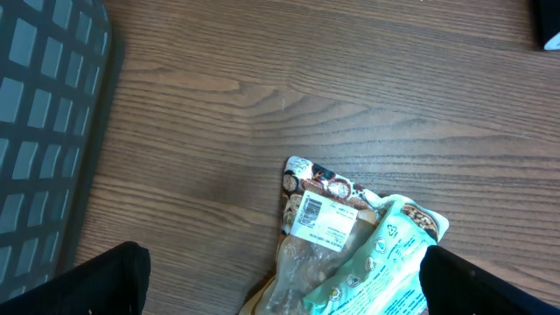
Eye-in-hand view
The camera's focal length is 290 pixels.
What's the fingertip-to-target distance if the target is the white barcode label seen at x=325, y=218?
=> 5.9 in
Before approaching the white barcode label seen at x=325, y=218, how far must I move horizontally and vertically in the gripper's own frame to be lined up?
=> 1.5 in right / 3.1 in down
